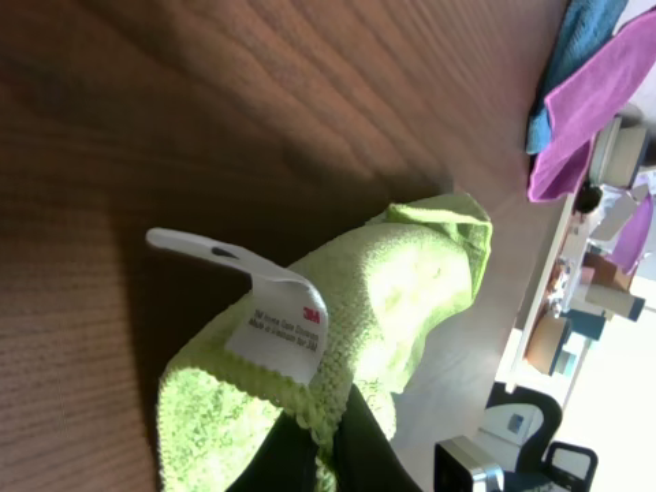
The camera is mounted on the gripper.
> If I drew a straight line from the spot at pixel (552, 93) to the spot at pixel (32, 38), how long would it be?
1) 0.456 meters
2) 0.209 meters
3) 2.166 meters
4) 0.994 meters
1
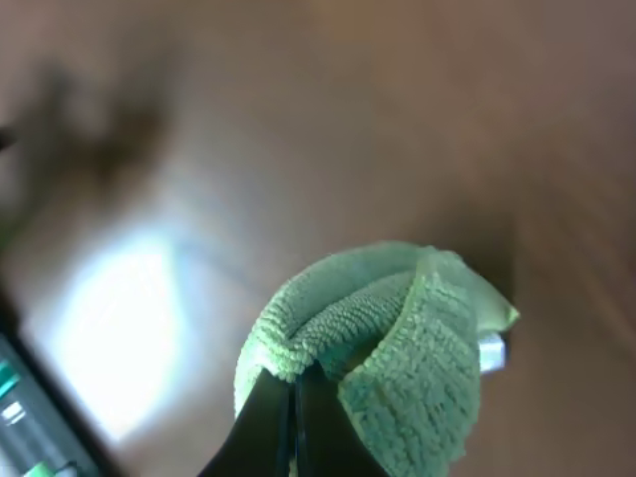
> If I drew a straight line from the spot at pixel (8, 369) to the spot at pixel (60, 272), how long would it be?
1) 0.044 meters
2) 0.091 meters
2
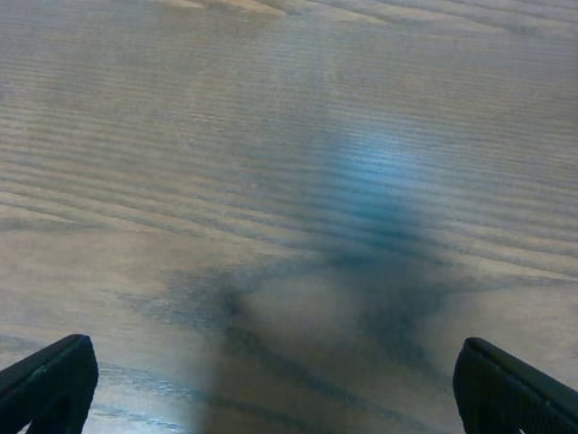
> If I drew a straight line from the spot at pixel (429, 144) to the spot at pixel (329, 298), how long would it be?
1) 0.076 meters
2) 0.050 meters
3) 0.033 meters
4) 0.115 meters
4
